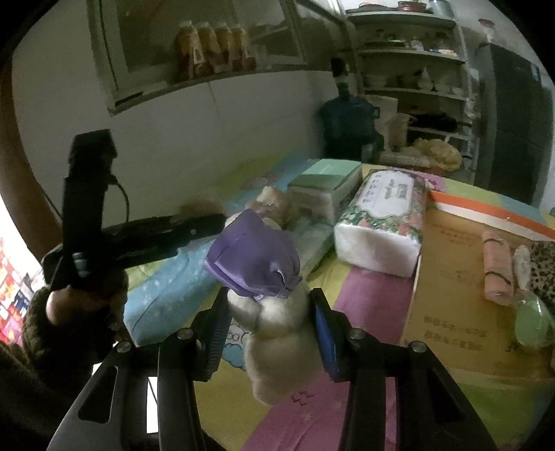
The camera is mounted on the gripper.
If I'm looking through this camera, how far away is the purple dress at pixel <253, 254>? ~9.4 centimetres.
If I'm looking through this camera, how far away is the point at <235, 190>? ~44.6 centimetres.
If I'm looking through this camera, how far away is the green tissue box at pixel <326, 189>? ~22.3 centimetres.
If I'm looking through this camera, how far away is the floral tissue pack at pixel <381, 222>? ~17.3 centimetres.
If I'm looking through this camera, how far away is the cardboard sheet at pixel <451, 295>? ~14.7 centimetres.
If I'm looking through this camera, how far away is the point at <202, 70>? ~38.7 centimetres.
